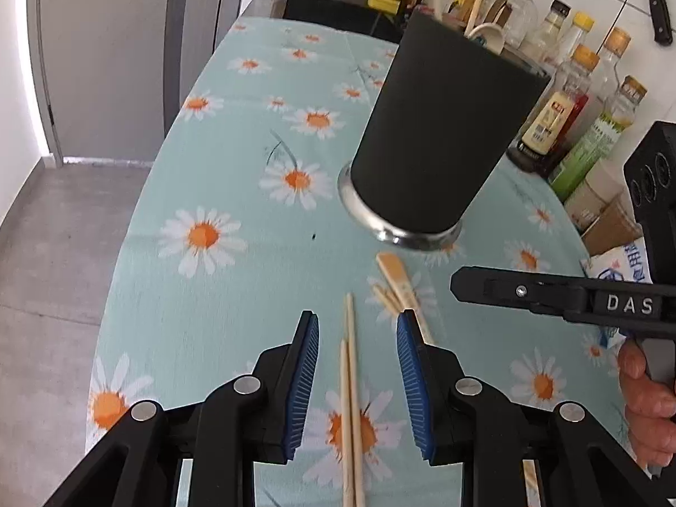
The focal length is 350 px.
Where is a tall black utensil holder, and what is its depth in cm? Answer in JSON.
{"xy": [453, 102], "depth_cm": 19.2}
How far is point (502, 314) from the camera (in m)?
0.257
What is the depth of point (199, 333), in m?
0.179
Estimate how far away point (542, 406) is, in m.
0.209
